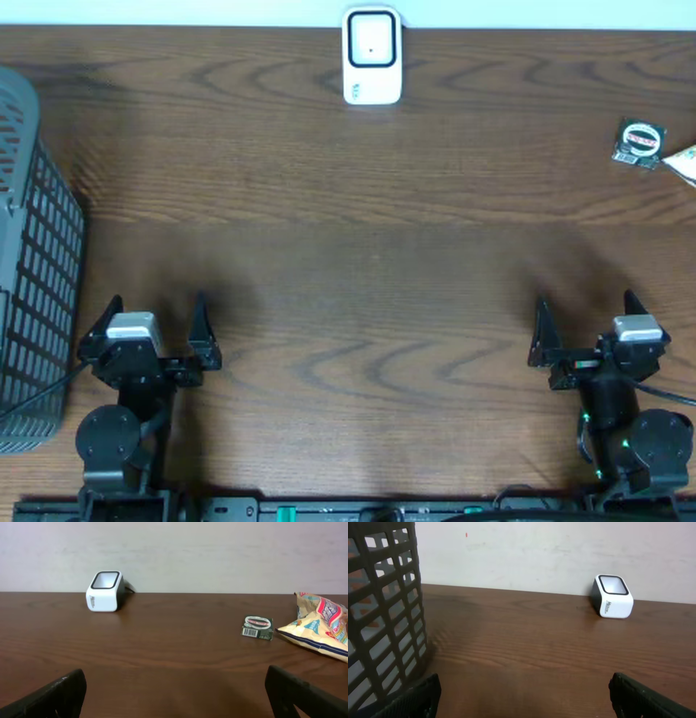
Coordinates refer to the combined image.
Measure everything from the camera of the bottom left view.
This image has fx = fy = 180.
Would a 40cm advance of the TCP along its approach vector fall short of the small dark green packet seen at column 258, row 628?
no

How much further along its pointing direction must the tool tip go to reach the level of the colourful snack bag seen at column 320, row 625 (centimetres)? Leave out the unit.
24.6

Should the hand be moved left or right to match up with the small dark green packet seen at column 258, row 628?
right

